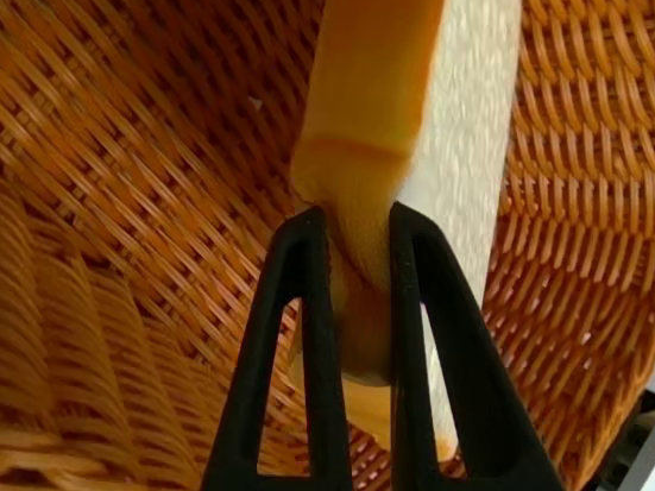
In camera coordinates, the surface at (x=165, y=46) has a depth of 197 millimetres.
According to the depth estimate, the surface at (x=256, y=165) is 230 millimetres from the camera.
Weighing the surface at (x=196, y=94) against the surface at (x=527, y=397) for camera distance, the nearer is the surface at (x=196, y=94).
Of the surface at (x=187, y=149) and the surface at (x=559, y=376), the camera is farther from the surface at (x=559, y=376).
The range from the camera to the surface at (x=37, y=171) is 182 millimetres.
